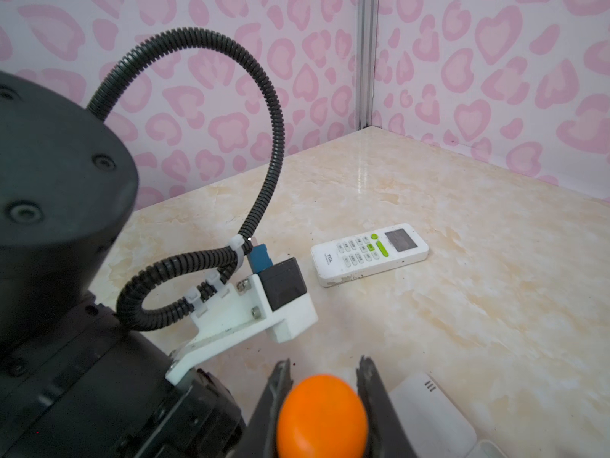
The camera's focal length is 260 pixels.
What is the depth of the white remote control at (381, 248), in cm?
32.9
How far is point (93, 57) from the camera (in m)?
0.400
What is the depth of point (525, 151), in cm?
46.7
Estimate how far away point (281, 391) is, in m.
0.076
